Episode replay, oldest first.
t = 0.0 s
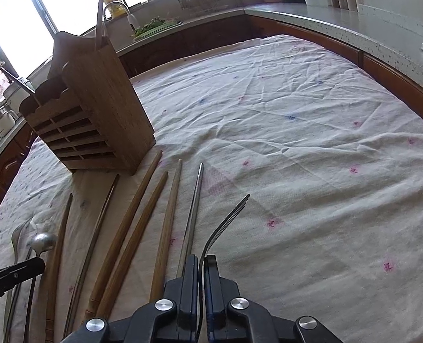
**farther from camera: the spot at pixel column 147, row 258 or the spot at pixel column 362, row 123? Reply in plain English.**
The spot at pixel column 362, row 123 is further away.

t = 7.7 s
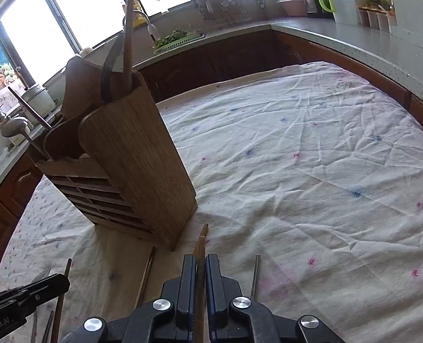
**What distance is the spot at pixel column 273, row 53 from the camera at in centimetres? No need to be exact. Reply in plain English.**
Roughly 103 cm.

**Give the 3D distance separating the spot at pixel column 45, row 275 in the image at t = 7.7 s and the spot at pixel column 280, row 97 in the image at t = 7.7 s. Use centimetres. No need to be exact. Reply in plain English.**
That's roughly 45 cm.

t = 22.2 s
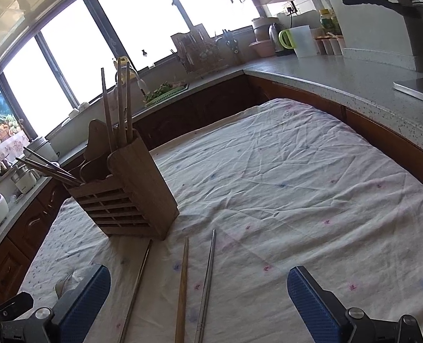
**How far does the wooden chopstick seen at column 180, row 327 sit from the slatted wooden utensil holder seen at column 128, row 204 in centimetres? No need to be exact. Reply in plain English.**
roughly 17 cm

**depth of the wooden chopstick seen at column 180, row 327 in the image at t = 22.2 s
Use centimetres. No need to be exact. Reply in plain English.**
Roughly 17 cm from the viewpoint.

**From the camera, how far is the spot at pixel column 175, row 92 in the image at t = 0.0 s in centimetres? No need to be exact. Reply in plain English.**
That's 36 cm.

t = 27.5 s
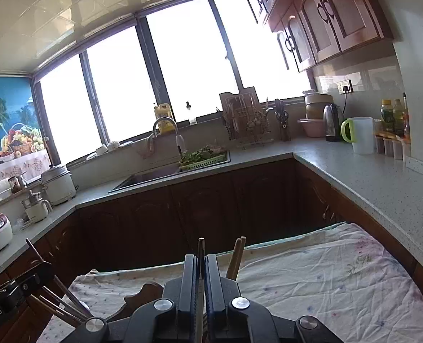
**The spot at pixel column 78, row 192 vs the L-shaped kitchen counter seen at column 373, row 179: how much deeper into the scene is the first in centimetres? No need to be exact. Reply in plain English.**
The spot at pixel column 78, row 192 is 121 cm farther back.

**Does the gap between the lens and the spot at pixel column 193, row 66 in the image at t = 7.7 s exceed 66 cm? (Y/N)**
Y.

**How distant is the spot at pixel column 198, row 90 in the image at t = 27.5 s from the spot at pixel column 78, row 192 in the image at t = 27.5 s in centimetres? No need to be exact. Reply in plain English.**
~141 cm

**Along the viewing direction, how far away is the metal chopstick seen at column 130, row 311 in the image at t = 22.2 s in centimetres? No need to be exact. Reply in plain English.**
About 20 cm from the camera.

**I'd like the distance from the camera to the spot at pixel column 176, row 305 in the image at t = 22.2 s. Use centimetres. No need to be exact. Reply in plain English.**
Approximately 20 cm.

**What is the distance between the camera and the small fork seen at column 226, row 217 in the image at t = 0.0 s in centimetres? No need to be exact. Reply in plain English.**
Around 16 cm.

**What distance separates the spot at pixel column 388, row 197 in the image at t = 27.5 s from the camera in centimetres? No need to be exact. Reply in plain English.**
About 44 cm.

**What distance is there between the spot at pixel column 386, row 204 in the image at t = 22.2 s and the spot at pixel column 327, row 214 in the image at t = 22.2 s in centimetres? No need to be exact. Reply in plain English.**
Somewhere around 7 cm.

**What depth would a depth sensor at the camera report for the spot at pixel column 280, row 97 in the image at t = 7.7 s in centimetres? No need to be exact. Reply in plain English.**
The spot at pixel column 280, row 97 in the image at t = 7.7 s sits about 35 cm away.

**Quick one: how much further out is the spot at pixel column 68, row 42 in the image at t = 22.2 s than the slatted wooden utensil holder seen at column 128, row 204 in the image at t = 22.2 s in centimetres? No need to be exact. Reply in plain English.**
I'd say 130 cm.

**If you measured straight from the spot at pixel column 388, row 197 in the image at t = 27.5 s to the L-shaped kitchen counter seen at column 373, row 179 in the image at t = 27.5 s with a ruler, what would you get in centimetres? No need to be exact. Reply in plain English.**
It comes to 14 cm.

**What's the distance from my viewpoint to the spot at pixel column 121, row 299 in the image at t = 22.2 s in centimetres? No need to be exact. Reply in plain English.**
The spot at pixel column 121, row 299 in the image at t = 22.2 s sits about 22 cm away.

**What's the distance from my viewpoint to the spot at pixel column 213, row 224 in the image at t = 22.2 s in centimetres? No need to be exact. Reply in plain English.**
Somewhere near 28 cm.

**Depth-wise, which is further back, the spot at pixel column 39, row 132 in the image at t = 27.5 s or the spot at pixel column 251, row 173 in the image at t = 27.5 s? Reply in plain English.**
The spot at pixel column 39, row 132 in the image at t = 27.5 s is further.

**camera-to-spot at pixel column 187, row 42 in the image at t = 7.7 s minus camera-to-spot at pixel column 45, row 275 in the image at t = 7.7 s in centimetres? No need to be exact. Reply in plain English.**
The gap is 85 cm.

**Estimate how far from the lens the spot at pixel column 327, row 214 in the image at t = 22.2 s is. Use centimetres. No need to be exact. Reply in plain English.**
Estimated at 22 cm.

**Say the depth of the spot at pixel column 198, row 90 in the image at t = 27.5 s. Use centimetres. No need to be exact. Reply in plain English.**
Looks like 182 cm.

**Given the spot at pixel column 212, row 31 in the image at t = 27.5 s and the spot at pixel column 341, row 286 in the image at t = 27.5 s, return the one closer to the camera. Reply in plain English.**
The closer one is the spot at pixel column 341, row 286 in the image at t = 27.5 s.

